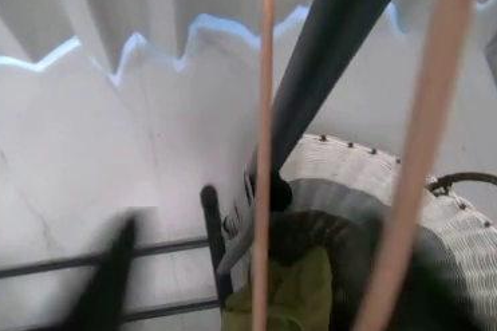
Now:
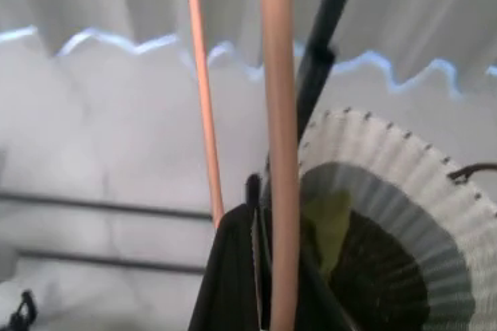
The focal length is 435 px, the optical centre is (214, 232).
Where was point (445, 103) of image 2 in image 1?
[392, 48]
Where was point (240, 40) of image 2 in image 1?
[152, 32]
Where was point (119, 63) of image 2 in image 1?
[21, 89]
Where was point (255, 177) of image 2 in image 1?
[209, 189]
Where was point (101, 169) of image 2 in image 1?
[37, 220]
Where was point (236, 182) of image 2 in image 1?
[189, 197]
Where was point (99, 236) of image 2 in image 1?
[58, 296]
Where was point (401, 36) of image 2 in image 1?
out of view
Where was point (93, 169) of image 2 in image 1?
[28, 223]
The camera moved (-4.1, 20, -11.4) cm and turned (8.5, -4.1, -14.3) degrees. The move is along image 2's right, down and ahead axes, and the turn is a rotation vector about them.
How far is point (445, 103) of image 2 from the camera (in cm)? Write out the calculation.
Match in image 1: (392, 48)
Lens distortion: small
Corrected for the turn = (392, 48) rotated by (-8.5, 4.1, 14.3) degrees = (453, 166)
Shift in y = 166 - 103 = 63 px
Pixels from centre = 166 - 232 = -66 px
Depth = (focal length × move down - pixels from centre × move ahead) / shift = (435 × 20 - (-66) × (-11.4)) / 63 = (8700 - 752.4) / 63 = 7947.6 / 63 = 126.2 cm
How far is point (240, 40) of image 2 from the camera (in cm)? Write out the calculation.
Match in image 1: (152, 32)
Lens distortion: small
Corrected for the turn = (152, 32) rotated by (-8.5, 4.1, 14.3) degrees = (226, 101)
Shift in y = 101 - 40 = 61 px
Pixels from centre = 101 - 232 = -131 px
Depth = (focal length × move down - pixels from centre × move ahead) / shift = (435 × 20 - (-131) × (-11.4)) / 61 = (8700 - 1493.4) / 61 = 7206.6 / 61 = 118.1 cm
